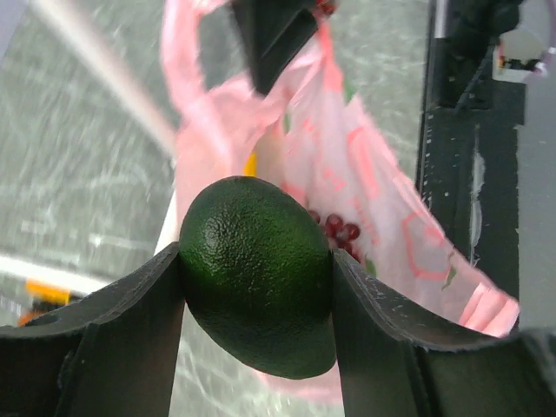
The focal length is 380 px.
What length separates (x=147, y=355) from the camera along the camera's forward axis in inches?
3.66

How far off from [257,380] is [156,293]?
1.268 ft

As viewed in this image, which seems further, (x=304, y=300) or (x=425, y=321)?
(x=304, y=300)

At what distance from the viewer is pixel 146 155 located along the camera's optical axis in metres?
0.554

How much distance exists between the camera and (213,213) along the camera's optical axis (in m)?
0.133

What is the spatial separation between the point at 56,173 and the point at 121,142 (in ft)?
0.357

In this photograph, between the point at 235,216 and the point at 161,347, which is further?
the point at 235,216

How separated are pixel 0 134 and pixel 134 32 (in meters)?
0.272

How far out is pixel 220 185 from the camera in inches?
5.61

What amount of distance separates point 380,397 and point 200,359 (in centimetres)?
42.5

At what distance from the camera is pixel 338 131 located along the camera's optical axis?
360 millimetres

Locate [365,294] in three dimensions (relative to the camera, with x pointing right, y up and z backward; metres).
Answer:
(0.022, -0.022, -0.094)

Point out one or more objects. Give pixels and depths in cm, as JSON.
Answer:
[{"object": "dark green pebbled round fruit", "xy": [257, 273], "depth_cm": 12.6}]

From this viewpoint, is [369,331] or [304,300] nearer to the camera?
[369,331]

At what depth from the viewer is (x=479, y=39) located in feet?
1.585

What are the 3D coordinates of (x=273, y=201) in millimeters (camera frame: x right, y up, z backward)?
(-2, 2, -138)

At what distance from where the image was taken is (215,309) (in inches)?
5.15

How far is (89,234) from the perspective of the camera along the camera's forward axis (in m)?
0.525
